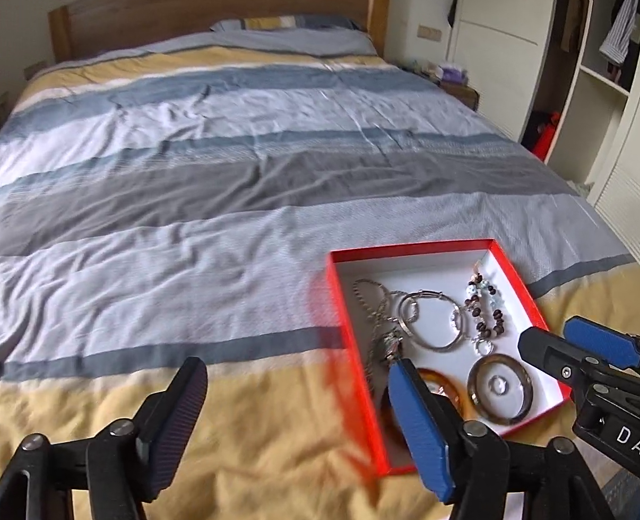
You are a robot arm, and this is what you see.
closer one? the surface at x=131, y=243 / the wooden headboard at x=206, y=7 The surface at x=131, y=243
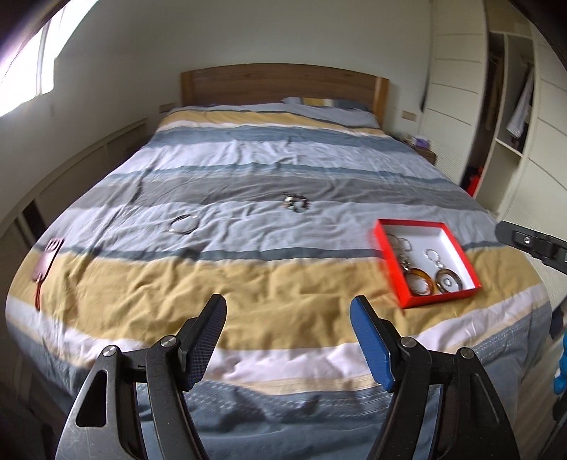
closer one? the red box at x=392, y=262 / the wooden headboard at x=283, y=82 The red box
